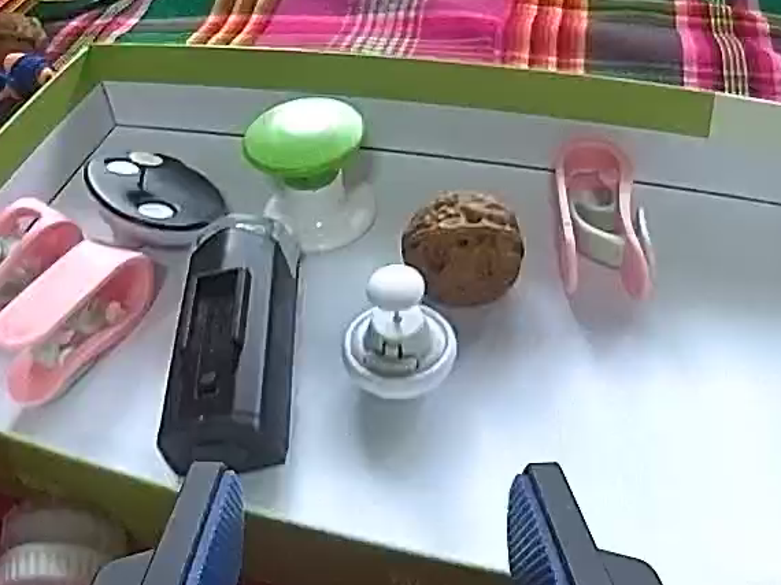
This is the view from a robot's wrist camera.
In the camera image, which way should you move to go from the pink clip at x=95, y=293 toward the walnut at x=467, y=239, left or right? right
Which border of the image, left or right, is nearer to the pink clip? left
